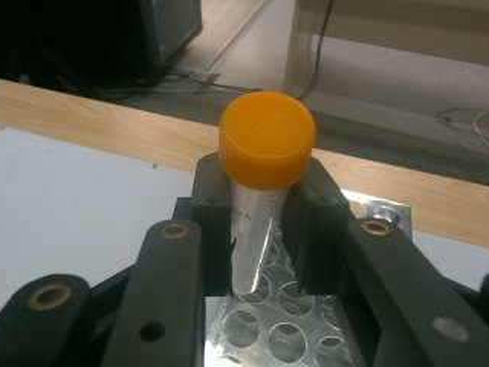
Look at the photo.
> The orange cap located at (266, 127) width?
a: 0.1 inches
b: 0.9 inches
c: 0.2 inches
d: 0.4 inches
b: 0.9 inches
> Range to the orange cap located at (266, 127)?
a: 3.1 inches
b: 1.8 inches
a: 3.1 inches
